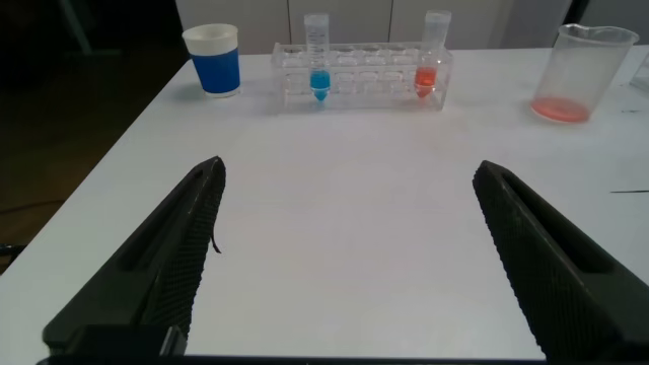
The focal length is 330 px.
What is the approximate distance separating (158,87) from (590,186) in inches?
102.12

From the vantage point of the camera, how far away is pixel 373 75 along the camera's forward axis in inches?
17.31

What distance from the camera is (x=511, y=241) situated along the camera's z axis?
0.303 feet

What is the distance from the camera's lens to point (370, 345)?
221 millimetres

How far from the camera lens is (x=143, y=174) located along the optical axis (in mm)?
367

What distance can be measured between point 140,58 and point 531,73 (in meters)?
3.07

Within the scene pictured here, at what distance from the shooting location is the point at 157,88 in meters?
2.36

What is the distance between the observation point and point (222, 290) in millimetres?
256

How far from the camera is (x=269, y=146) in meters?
0.41

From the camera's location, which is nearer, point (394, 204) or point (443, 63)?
point (394, 204)

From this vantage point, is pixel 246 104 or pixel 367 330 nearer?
pixel 367 330

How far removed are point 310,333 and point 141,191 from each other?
0.778 feet

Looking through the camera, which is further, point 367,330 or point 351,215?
point 351,215

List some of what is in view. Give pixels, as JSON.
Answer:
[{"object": "beaker", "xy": [580, 71]}]

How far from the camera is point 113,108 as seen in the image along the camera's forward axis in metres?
2.15

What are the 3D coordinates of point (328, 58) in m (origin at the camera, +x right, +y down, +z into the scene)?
(0.013, -0.165, 0.440)

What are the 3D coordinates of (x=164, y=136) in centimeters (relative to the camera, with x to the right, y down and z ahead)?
(-20.1, -5.9, 42.7)

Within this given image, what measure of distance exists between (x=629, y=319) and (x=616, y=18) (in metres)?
1.94
